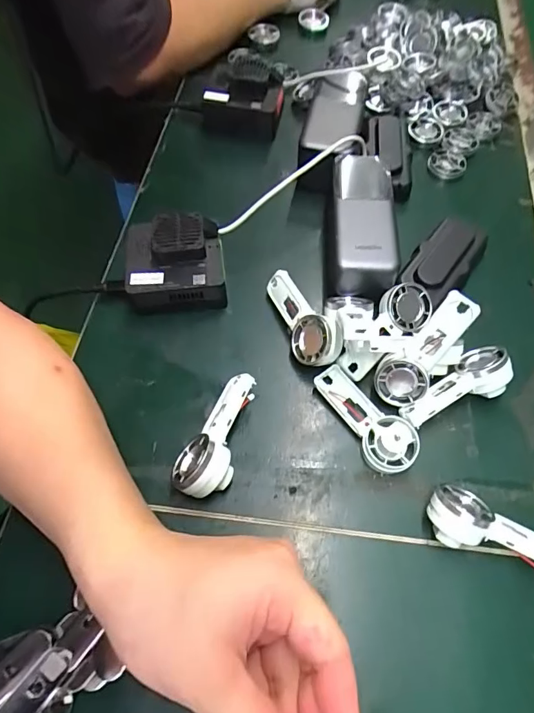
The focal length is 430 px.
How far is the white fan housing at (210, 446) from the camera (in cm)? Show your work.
Endpoints: (255, 380), (180, 492)
True size: about 9.7 cm
Size in pixels = sqrt((255 - 180)^2 + (492 - 380)^2) = 135 px
Depth = focal length * true size / size in pixels = 430 * 9.7 / 135 = 30.9 cm
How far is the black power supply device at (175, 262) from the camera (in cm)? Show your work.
Endpoints: (124, 262), (224, 262)
True size: about 8.4 cm
Size in pixels = 224 - 124 = 100 px
Depth = focal length * true size / size in pixels = 430 * 8.4 / 100 = 36.1 cm
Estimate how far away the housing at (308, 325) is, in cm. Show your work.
Endpoints: (282, 270), (322, 367)
True size: about 8.7 cm
Size in pixels = sqrt((322 - 282)^2 + (367 - 270)^2) = 105 px
Depth = focal length * true size / size in pixels = 430 * 8.7 / 105 = 35.6 cm
